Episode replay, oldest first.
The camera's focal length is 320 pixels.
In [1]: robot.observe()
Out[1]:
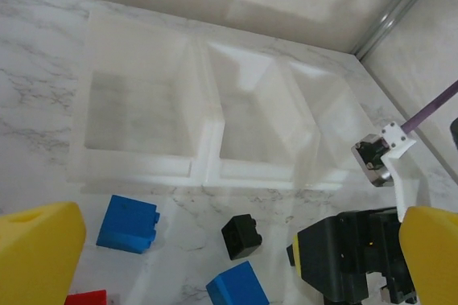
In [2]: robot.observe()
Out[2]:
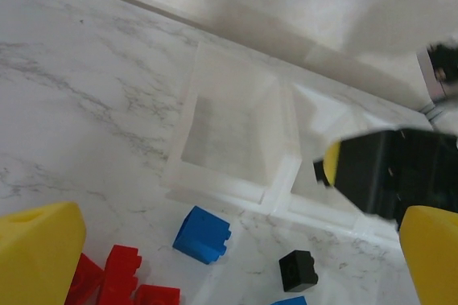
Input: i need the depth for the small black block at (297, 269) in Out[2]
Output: 12.0 inches.
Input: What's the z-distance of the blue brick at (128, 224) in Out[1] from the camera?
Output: 9.9 inches.
